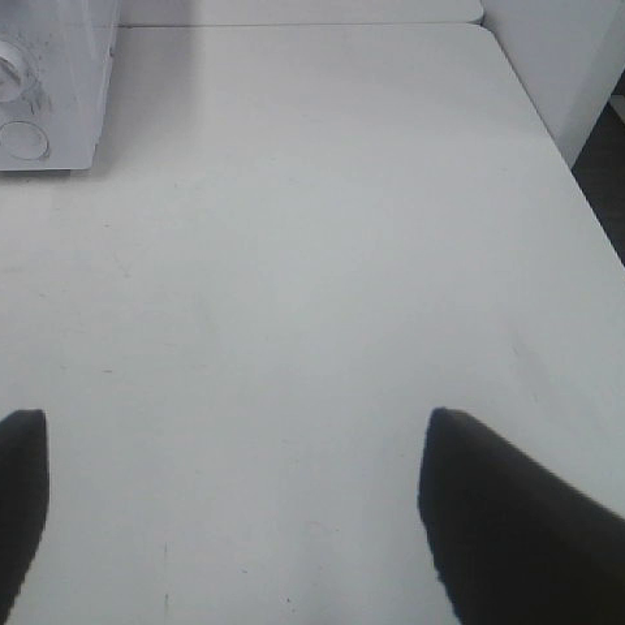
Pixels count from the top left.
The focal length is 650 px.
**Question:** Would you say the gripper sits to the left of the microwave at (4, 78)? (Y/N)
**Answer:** N

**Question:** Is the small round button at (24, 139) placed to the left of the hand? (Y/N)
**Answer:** Y

